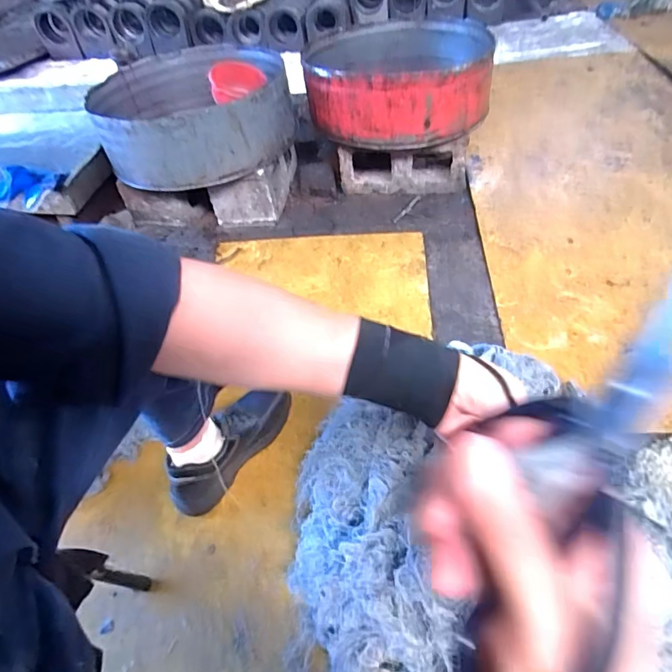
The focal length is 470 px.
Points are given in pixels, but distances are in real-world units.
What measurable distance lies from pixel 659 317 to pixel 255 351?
991 millimetres

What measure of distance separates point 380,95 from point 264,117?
1.072ft

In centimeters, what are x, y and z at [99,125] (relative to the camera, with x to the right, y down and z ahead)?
(-61.3, -55.2, 117.9)

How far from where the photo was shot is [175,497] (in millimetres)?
817

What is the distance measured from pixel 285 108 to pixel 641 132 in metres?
1.170

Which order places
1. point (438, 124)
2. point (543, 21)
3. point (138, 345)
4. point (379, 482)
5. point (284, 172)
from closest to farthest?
point (138, 345)
point (379, 482)
point (438, 124)
point (284, 172)
point (543, 21)

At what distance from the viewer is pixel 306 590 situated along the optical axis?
27.65 inches

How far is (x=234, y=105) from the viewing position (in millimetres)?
1123

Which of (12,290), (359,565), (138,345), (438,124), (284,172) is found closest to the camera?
(12,290)

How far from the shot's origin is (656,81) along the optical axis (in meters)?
1.649

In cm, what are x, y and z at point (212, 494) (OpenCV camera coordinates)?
(-20.3, 25.4, 82.7)

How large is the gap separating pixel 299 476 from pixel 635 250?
3.136 feet

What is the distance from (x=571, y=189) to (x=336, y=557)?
1.161 metres

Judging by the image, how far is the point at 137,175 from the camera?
1.228 metres

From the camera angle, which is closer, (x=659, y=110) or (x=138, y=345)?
(x=138, y=345)

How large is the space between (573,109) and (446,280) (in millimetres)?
1051

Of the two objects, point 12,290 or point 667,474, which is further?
point 667,474

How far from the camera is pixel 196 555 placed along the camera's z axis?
80.1 centimetres

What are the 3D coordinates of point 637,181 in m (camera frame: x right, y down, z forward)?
(0.874, -0.450, 1.258)

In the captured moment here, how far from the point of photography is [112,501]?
0.894 metres

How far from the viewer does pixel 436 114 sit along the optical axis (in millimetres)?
1134

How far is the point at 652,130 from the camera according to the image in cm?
142.0

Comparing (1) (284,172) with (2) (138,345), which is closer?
(2) (138,345)
